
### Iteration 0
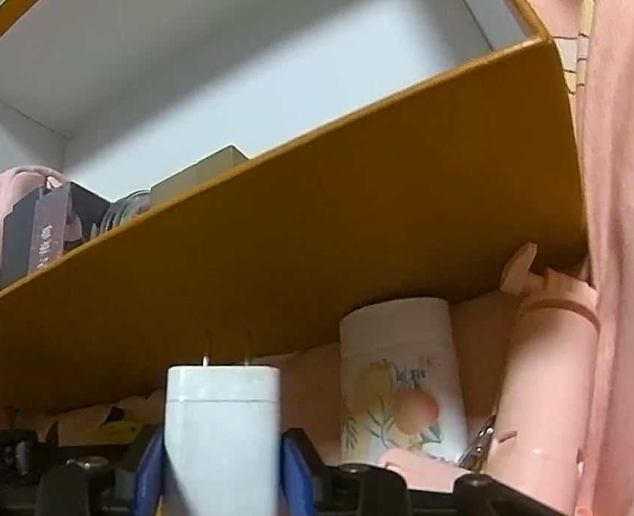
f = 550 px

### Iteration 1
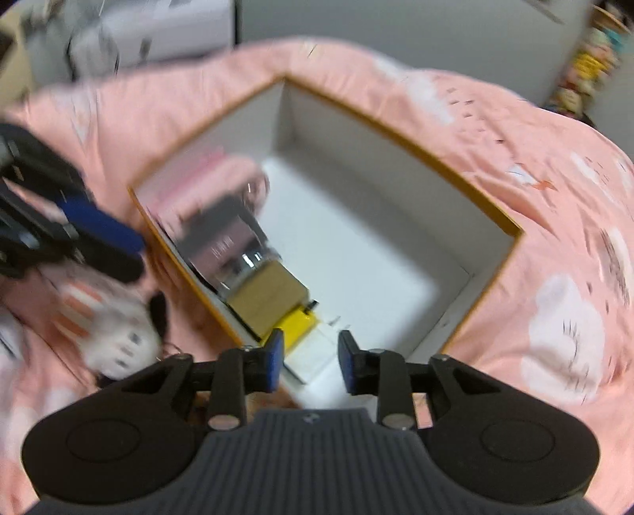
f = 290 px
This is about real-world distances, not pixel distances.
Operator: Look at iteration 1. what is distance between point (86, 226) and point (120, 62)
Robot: roughly 732 mm
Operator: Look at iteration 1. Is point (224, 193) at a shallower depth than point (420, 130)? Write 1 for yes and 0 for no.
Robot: 1
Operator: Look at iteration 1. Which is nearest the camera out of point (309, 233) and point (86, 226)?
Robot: It's point (86, 226).
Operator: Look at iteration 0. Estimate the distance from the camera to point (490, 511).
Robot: It's 77 mm away.
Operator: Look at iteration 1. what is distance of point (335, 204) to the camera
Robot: Estimated at 389 mm.
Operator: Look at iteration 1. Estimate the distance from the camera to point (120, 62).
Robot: 532 mm, roughly.
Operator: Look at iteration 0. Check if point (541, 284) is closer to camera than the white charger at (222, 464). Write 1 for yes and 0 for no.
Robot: 0
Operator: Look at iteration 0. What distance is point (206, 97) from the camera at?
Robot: Around 317 mm.
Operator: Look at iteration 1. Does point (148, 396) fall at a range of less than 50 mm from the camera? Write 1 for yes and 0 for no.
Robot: 0
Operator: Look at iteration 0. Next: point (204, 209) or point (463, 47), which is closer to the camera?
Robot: Going with point (204, 209).
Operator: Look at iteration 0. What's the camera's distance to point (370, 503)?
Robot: Maybe 83 mm.
